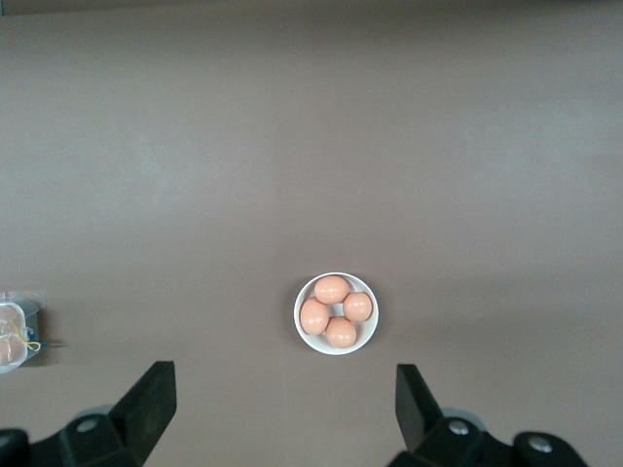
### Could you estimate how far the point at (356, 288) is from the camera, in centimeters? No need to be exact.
56 centimeters or so.

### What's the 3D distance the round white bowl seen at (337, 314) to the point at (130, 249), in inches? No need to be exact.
Somewhere around 13 inches.

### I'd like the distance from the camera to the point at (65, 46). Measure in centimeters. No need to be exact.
Approximately 56 centimeters.

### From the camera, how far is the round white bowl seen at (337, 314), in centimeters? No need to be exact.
The camera is 55 centimeters from the round white bowl seen at (337, 314).

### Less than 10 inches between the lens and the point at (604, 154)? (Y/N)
N

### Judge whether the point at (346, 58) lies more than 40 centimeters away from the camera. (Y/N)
Y

